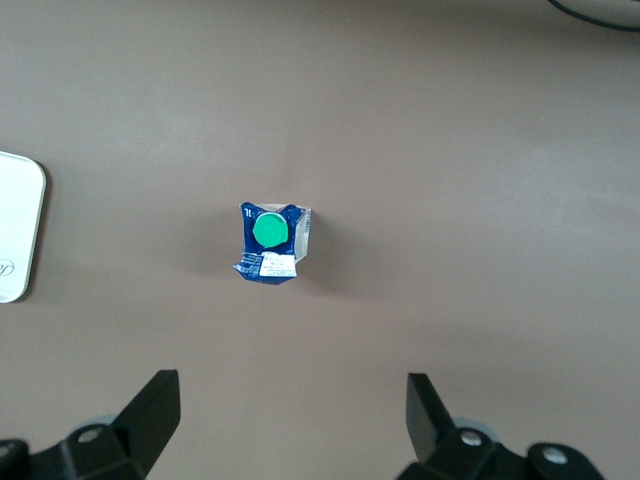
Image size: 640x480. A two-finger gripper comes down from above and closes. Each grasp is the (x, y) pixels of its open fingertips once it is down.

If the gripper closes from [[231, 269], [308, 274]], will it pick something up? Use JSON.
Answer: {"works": true}

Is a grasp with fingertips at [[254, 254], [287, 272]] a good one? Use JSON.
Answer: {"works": false, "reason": "too_narrow"}

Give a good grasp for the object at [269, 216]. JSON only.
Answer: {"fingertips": [[236, 240], [306, 245]]}

